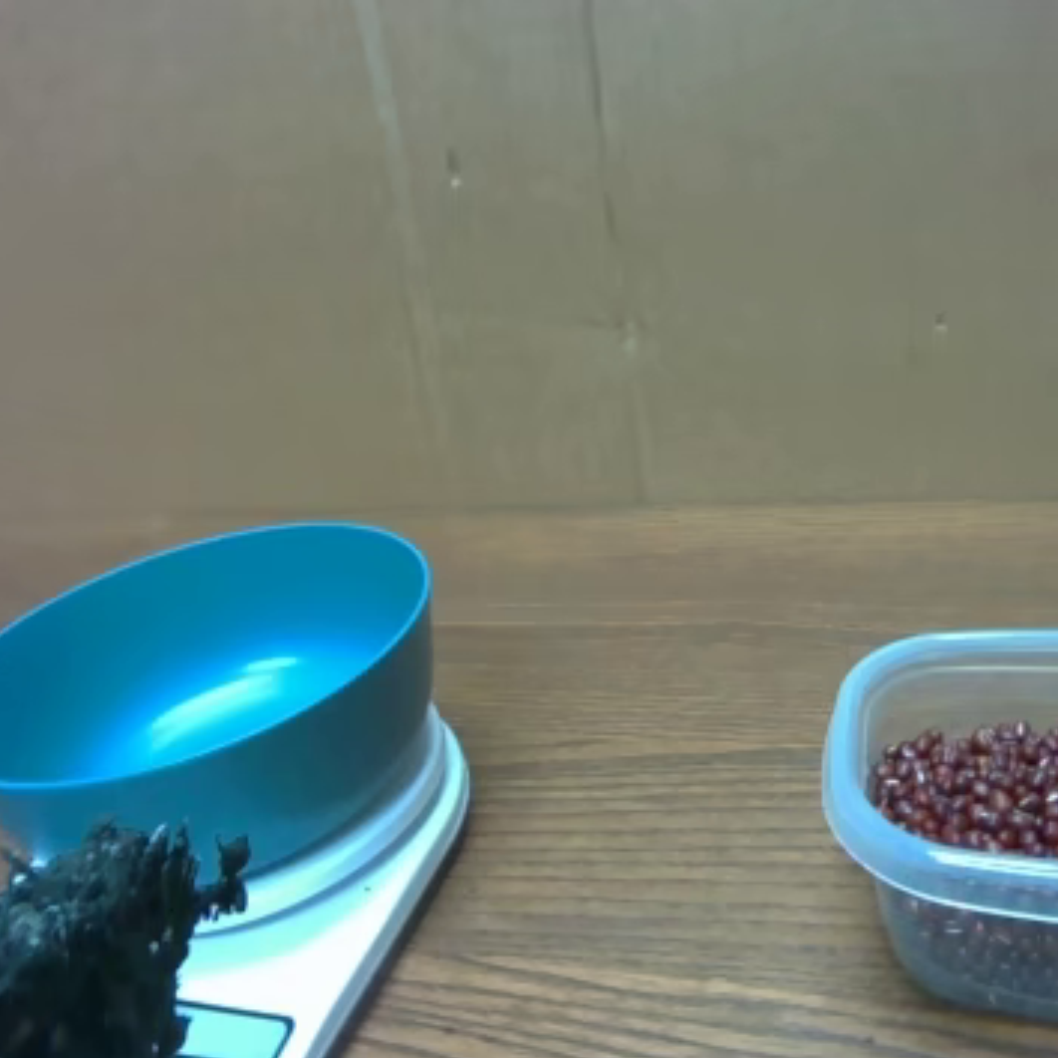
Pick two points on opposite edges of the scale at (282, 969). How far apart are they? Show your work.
Physical span ≈ 4.9 cm
Edge pixels: (268, 870), (394, 951)
Apparent span = √((394 - 268)² + (951 - 870)²) = 150 px
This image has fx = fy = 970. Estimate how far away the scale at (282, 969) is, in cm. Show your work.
Depth = focal length · physical span / apparent span = 970 · 4.9 / 150 = 31.7 cm
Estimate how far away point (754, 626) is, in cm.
50.1
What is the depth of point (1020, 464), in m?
0.592
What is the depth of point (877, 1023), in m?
0.286
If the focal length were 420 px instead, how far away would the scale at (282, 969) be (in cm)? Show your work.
Depth = focal length · physical span / apparent span = 420 · 4.9 / 150 = 13.7 cm
